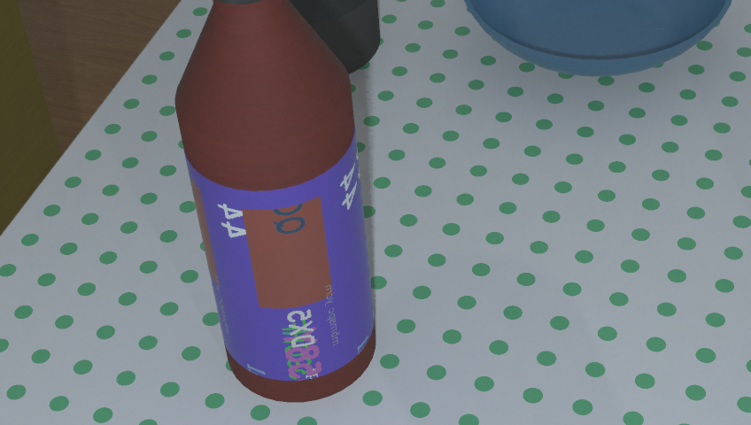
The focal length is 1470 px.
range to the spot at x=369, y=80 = 31.9 in
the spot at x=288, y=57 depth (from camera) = 21.3 in
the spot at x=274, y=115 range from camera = 21.4 in
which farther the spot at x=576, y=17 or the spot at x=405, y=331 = The spot at x=576, y=17
